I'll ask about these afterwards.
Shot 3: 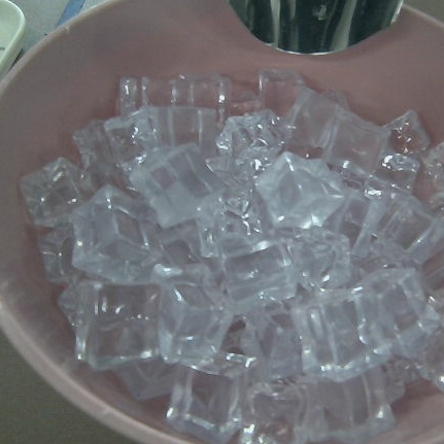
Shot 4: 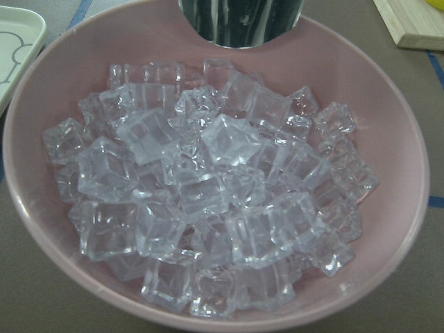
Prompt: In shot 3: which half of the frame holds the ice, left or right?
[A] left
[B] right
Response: A

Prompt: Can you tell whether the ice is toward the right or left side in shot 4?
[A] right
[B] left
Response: B

